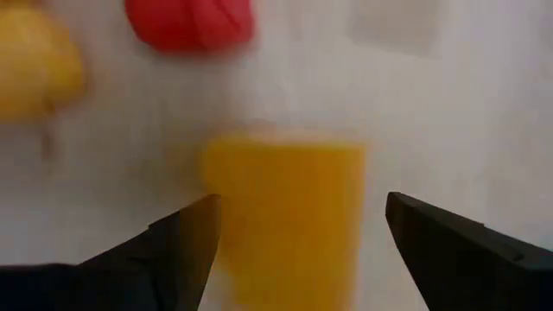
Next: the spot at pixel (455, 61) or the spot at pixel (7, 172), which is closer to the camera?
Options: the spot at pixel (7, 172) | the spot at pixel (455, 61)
the spot at pixel (7, 172)
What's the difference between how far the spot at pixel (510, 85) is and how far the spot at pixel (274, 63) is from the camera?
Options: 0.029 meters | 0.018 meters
0.029 meters
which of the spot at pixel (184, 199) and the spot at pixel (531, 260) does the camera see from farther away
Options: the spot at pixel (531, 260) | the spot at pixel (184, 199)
the spot at pixel (184, 199)
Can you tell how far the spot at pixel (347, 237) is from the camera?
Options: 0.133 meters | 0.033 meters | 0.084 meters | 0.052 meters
0.133 meters
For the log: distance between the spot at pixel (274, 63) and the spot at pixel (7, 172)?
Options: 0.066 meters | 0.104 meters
0.104 meters
